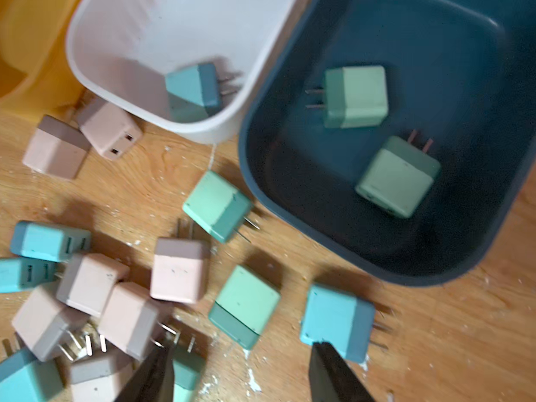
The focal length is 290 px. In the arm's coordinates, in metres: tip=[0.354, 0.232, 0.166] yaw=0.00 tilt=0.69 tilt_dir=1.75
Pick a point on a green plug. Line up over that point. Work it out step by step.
Green plug: pixel (246, 300)
Spot straight below the gripper: (266, 306)
Gap right in the picture: about -0.015 m
Gap up in the picture: about 0.003 m
Picture right, in the arm's axes = (cos(yaw), sin(yaw)) = (cos(0.00), sin(0.00)) = (1.000, 0.000)
Picture up, in the arm's axes = (-sin(yaw), cos(yaw)) = (0.000, 1.000)
Move = gap right * picture right + gap up * picture up = -0.015 * (1.000, 0.000) + 0.003 * (0.000, 1.000) = (-0.015, 0.003) m
Target = tip + move = (0.354, 0.232) + (-0.015, 0.003) = (0.339, 0.235) m
Distance to move = sqrt((-0.015)^2 + 0.003^2) = 0.015 m
Lined up before the move (within 0.02 m)? 0.015 < 0.02, so yes
